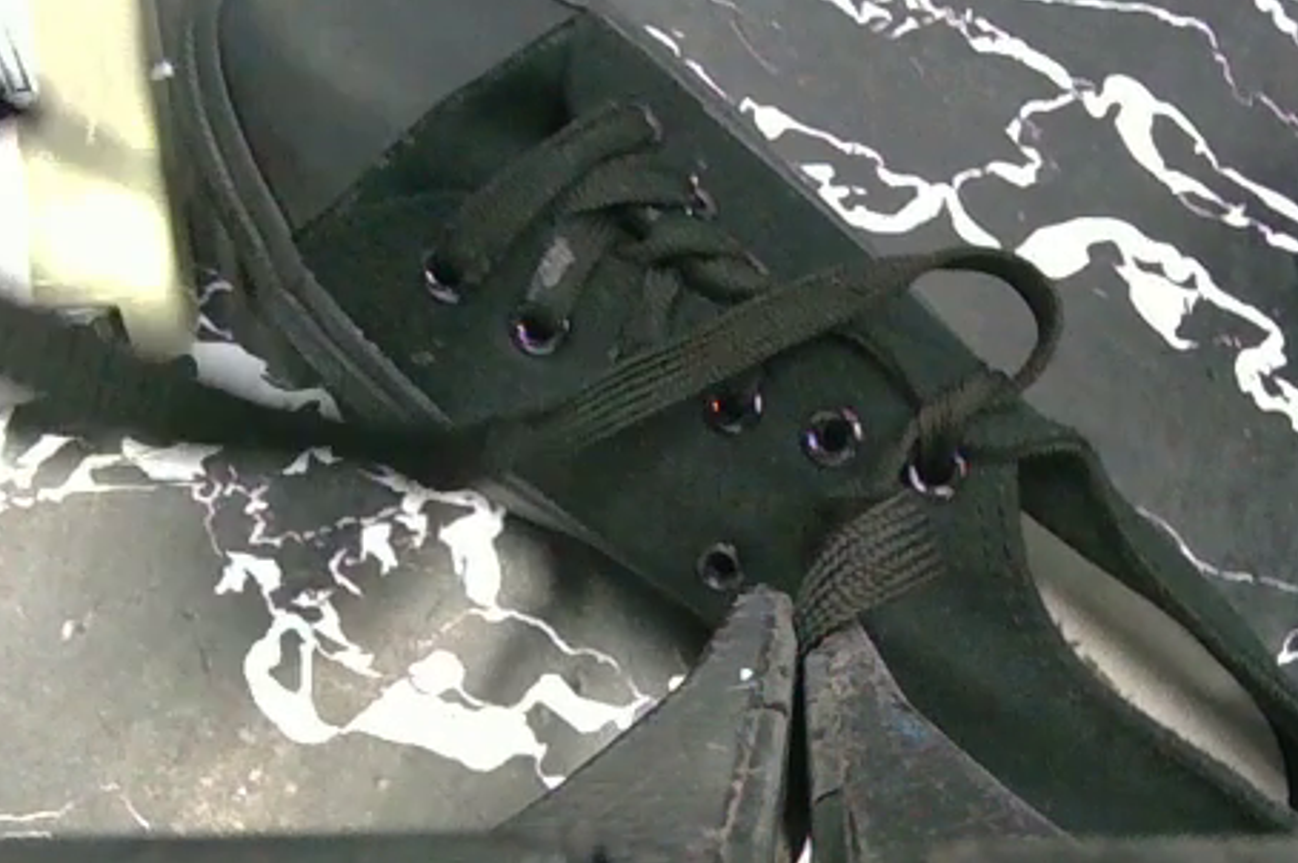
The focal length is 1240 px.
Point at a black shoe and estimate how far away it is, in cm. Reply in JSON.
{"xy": [516, 241], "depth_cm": 19.5}
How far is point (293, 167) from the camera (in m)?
0.19
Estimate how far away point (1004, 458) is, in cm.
18.5
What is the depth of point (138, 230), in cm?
19.7
